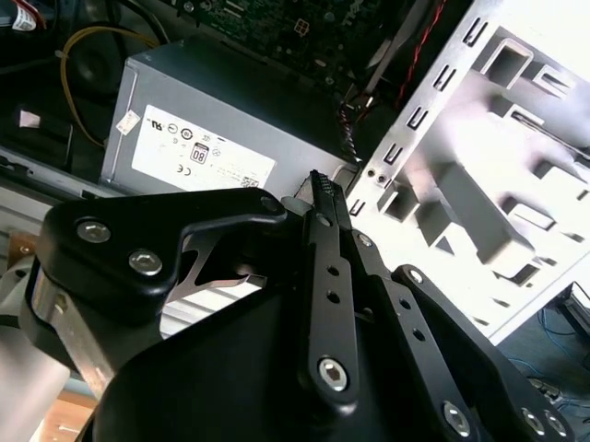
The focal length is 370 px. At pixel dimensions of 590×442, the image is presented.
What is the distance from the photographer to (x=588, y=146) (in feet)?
1.163

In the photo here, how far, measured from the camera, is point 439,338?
0.335ft

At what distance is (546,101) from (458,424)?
0.368 metres

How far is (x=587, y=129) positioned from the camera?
0.346 m

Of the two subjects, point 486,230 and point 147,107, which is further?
point 486,230

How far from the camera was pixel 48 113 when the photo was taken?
0.214 m

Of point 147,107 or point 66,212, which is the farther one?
point 147,107

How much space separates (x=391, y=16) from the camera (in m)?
0.206

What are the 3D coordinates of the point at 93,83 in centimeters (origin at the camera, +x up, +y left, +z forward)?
(12.7, 18.9, 34.1)

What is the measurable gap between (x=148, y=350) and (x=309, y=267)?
0.043 metres

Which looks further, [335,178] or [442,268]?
[442,268]

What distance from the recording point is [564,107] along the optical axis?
0.336 metres

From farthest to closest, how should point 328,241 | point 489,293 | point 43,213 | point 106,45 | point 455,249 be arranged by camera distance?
point 489,293 > point 455,249 > point 106,45 > point 43,213 > point 328,241

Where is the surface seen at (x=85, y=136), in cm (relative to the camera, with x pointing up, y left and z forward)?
(6.3, 16.2, 28.1)

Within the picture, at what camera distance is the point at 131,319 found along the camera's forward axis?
0.073 m

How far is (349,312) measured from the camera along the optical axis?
3.27 inches

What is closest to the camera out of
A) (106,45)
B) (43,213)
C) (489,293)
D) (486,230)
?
(43,213)

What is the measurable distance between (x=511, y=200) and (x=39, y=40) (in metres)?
0.460

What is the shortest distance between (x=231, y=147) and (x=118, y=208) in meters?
0.131

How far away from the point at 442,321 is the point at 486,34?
133 mm

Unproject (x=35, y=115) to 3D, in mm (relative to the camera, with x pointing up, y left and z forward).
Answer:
(60, 150, 210)

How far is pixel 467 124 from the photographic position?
350 mm
